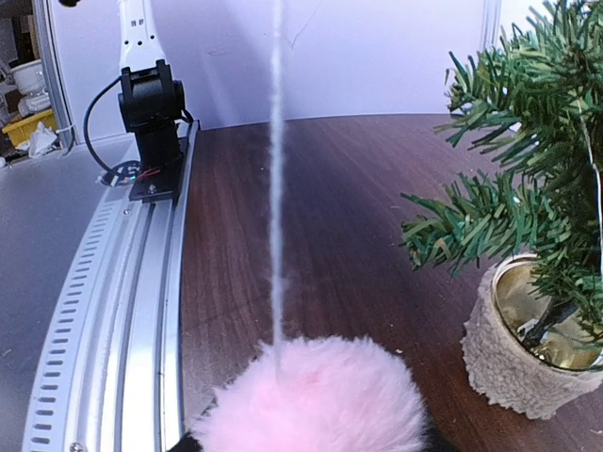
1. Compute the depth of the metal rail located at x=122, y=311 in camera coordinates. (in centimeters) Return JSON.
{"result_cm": 23.4}
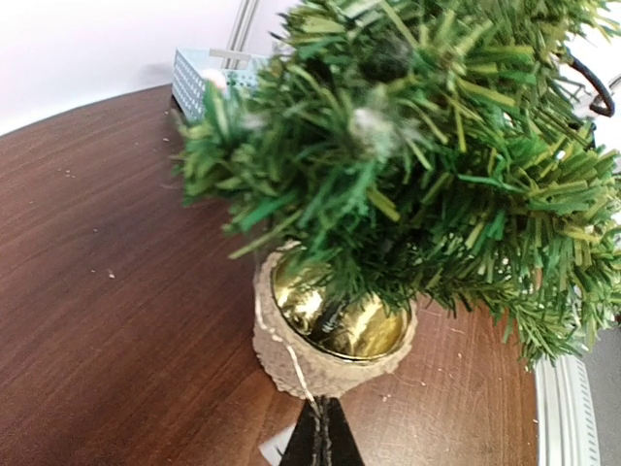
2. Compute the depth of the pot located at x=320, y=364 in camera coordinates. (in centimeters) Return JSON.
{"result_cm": 16.6}
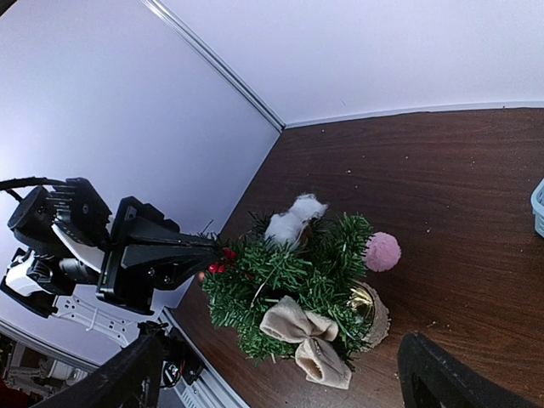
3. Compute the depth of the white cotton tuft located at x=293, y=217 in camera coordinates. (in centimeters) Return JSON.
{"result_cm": 27.6}
